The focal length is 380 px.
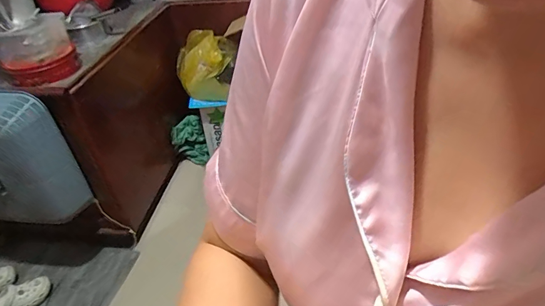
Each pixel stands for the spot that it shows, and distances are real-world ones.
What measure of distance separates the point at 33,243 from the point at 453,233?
1796 mm

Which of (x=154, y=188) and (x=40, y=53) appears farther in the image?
(x=154, y=188)

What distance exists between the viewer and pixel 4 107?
1.222 metres

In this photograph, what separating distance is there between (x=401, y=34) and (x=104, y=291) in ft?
5.432

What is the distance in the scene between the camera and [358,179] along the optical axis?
0.199 metres

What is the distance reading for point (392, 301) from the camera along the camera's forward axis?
191mm

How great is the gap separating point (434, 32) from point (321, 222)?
4.38 inches

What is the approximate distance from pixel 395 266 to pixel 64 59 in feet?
4.373

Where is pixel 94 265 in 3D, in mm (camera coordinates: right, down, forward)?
(-788, 498, 1664)

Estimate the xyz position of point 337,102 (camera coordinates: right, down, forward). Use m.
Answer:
(0.036, -0.028, 0.211)

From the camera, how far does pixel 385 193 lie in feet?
0.647

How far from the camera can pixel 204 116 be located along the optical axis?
6.110ft

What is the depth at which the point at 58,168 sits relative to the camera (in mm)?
1382

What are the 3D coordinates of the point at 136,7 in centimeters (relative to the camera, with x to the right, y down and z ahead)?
(-60.0, -64.2, 166.7)

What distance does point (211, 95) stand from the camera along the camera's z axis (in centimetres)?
180.6

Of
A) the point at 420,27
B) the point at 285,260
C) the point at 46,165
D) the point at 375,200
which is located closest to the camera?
the point at 420,27

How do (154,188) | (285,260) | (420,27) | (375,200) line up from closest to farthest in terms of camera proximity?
(420,27), (375,200), (285,260), (154,188)

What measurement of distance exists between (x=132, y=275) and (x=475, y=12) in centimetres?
167.1

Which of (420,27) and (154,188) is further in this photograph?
(154,188)

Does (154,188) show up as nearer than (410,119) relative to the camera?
No

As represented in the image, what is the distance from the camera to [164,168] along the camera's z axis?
6.660 feet

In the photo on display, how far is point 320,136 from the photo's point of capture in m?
0.218
